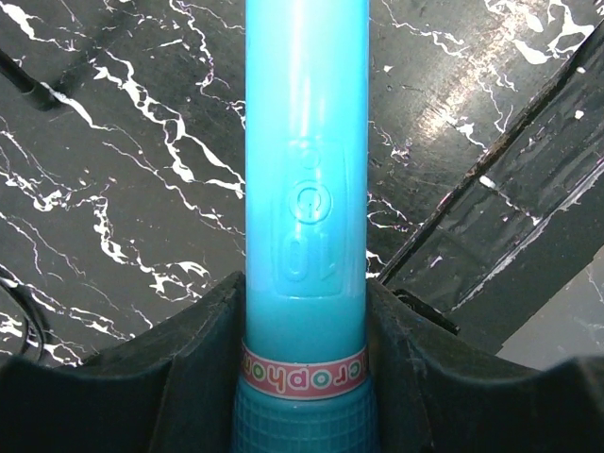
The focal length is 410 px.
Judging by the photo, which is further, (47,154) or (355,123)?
(47,154)

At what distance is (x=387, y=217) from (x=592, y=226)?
16.0 centimetres

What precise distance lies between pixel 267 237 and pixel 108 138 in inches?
11.32

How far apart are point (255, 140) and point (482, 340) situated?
0.336 m

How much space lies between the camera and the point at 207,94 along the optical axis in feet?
1.030

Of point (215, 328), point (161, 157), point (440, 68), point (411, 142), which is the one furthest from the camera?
point (161, 157)

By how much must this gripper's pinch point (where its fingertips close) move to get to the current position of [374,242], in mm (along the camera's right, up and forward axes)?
(60, 6, 192)

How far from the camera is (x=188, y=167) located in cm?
33.7

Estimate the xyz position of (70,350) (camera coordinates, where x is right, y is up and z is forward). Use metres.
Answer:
(-0.242, -0.129, 0.426)

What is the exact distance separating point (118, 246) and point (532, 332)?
0.380 metres

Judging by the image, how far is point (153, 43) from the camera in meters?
0.305

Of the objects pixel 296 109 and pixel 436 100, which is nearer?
pixel 296 109

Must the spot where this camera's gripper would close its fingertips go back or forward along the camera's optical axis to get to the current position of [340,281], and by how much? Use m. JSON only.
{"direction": "back", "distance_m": 0.047}

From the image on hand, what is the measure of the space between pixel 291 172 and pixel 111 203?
305mm

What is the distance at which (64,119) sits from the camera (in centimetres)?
33.4

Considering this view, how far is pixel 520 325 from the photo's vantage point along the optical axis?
0.353 m

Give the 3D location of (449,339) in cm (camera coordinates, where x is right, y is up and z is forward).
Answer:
(3.2, -2.4, 8.6)

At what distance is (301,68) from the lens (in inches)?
3.79

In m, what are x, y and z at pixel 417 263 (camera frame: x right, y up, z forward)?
(0.099, -0.032, 0.346)

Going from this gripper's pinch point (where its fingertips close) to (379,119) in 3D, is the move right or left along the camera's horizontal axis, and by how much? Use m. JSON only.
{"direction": "right", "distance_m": 0.058}

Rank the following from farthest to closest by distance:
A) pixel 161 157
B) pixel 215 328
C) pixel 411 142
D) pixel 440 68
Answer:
pixel 161 157, pixel 411 142, pixel 440 68, pixel 215 328

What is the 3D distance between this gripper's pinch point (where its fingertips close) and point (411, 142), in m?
0.197

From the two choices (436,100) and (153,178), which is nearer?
(436,100)

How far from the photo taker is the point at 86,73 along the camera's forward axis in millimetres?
319

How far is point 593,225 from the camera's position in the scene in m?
0.313

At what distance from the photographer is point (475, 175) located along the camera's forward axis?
312 millimetres

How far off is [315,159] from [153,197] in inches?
11.15
